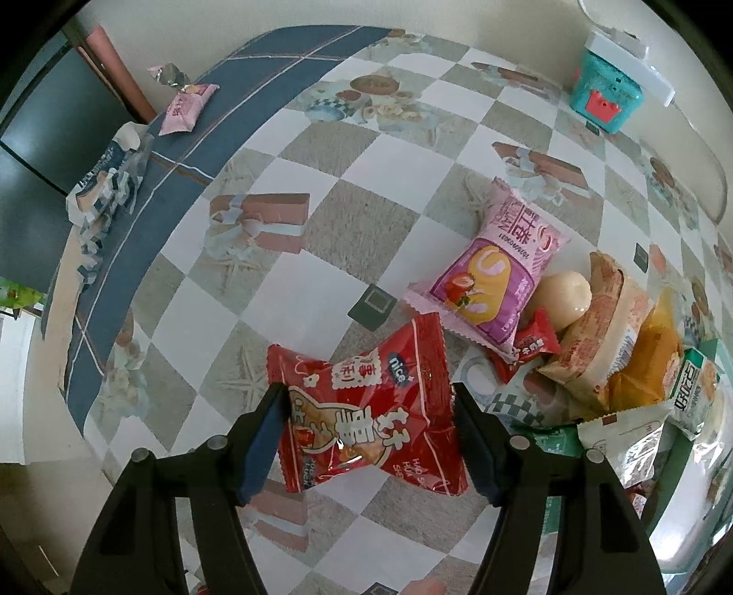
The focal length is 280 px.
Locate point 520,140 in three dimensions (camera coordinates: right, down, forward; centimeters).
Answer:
(14.0, -15.7, 18.9)

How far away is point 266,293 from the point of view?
0.579 feet

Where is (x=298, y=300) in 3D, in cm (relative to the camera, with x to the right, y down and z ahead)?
(-4.2, -0.9, 17.3)

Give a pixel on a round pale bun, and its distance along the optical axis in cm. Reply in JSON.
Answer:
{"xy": [562, 296], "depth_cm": 12.7}

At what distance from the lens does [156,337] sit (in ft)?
0.586

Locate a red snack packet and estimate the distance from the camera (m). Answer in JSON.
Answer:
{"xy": [366, 412], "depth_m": 0.095}

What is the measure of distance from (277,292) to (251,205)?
80 mm

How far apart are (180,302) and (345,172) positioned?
0.527 feet

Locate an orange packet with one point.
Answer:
(651,362)

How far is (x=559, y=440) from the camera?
0.378 ft

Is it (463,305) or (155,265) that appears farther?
(155,265)

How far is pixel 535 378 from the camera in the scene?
0.486 ft

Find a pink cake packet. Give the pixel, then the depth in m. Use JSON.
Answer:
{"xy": [493, 270], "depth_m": 0.127}

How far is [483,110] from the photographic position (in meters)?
0.200

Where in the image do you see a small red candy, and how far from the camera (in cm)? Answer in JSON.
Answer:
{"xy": [531, 346], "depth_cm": 13.5}

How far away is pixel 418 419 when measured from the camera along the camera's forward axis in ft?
0.306

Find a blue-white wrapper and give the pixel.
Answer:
[107,188]

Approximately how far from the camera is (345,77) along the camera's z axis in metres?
0.228

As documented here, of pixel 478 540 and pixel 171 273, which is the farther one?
pixel 171 273

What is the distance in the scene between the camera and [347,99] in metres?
0.216

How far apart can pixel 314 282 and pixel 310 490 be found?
0.131 m

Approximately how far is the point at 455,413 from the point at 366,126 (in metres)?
0.229

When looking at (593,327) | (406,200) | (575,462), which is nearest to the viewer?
(575,462)
